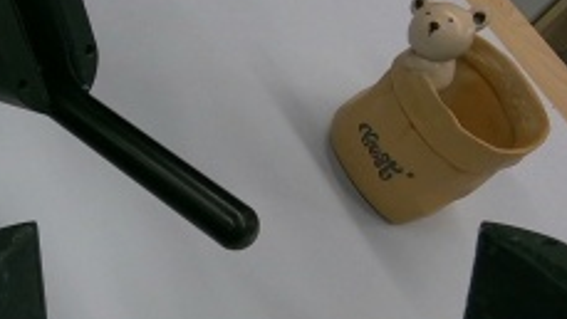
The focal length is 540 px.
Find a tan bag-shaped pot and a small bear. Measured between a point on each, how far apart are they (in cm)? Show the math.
Tan bag-shaped pot: at (424, 139), depth ≈ 25.1 cm
Small bear: at (441, 25), depth ≈ 23.0 cm
Offset across the image ≈ 4.6 cm
Depth offset = 25.1 - 23.0 = 2.1 cm
Distance = √(offset across the image² + depth offset²) = √(4.6² + 2.1²) = 5.1 cm
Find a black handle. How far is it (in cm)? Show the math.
Pixel: (201, 201)
Opposite edges: (138, 181), (162, 149)
Size in the image = √((162 - 138)² + (181 - 149)²) = 40 px
Actual size ≈ 1.0 cm
Distance = focal length × actual size / size in the image = 540 × 1.0 / 40 = 13.5 cm
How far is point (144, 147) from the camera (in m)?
0.138
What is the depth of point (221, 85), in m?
0.311
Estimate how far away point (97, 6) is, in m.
0.311
